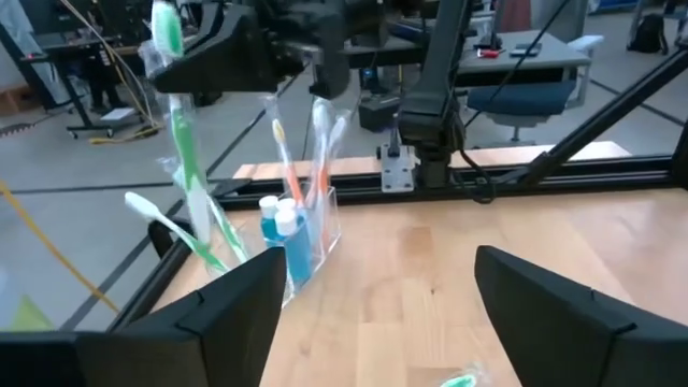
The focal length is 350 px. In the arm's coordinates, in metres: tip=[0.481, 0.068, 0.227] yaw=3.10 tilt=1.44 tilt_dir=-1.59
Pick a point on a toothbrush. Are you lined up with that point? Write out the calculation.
Toothbrush: pixel (137, 202)
Where the gripper would land if it went straight down: below the picture
Gap right in the picture: about -0.205 m
Gap up in the picture: about 0.181 m
Picture right, in the arm's axes = (cos(yaw), sin(yaw)) = (cos(3.10), sin(3.10)) = (-0.999, 0.042)
Picture up, in the arm's axes = (-sin(yaw), cos(yaw)) = (-0.042, -0.999)
Move = gap right * picture right + gap up * picture up = -0.205 * (-0.999, 0.042) + 0.181 * (-0.042, -0.999) = (0.197, -0.189) m
Goal = tip + move = (0.481, 0.068) + (0.197, -0.189) = (0.678, -0.121) m
Distance to move = sqrt(0.197^2 + (-0.189)^2) = 0.273 m
Lined up (within 0.02 m)? 0.273 >= 0.02, so no
